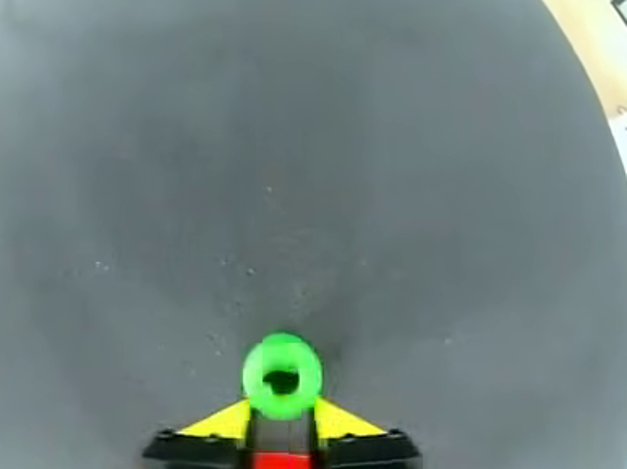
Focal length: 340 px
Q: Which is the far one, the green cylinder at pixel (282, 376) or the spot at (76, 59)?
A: spot at (76, 59)
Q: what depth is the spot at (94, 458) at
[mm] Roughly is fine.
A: 119
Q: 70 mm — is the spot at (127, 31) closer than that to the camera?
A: No
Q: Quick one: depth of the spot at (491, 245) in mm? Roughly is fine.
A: 154
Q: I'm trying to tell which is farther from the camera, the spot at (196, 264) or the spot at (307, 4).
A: spot at (307, 4)
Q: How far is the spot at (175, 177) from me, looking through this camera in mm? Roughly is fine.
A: 144
